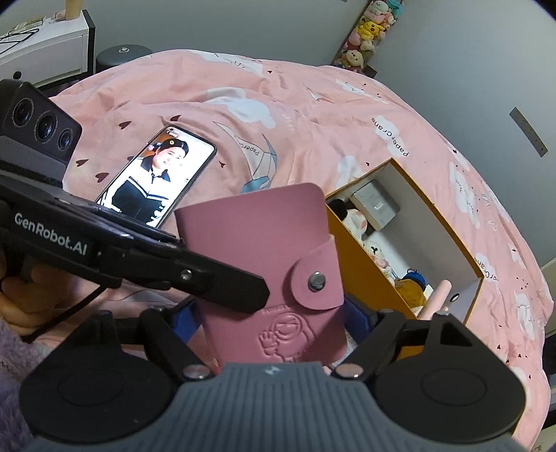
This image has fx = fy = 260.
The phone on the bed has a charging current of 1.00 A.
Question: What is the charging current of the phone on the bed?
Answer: 1.00 A

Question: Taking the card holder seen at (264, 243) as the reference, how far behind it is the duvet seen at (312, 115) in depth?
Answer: 0.430 metres.

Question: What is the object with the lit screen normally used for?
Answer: making calls and using apps

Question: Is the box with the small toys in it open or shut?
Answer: open

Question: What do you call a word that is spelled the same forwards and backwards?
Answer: A word spelled the same in both directions is called a palindrome.

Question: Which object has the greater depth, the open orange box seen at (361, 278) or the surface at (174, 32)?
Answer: The surface at (174, 32).

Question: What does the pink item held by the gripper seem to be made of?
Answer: leather or imitation leather

